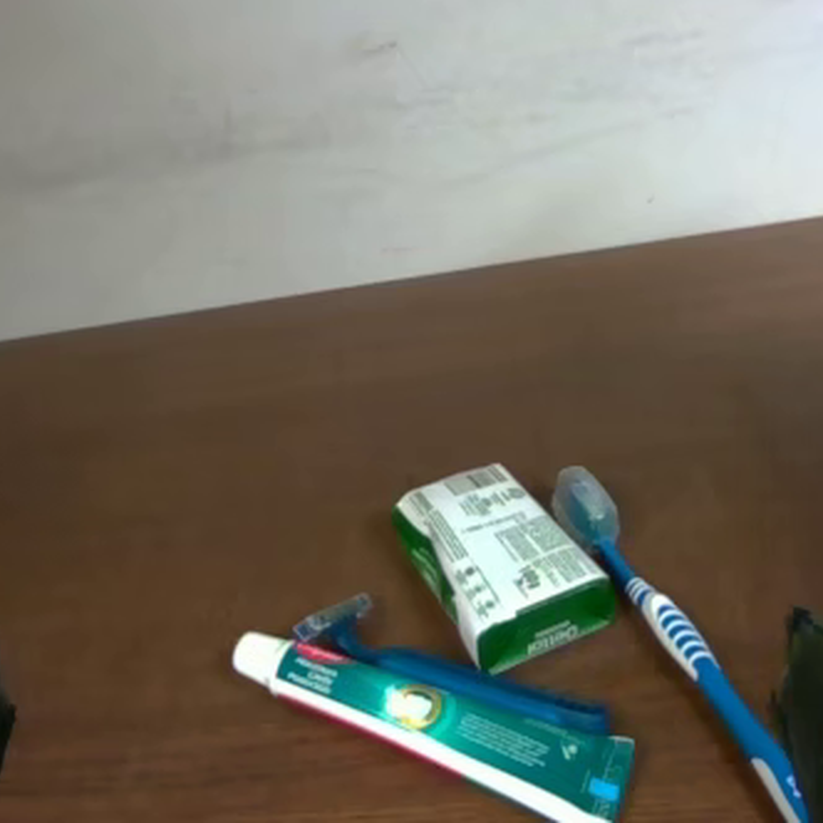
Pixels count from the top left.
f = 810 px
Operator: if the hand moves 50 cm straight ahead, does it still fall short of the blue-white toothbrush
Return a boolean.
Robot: false
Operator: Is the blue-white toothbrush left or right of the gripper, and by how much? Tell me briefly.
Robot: About 7.7 cm right.
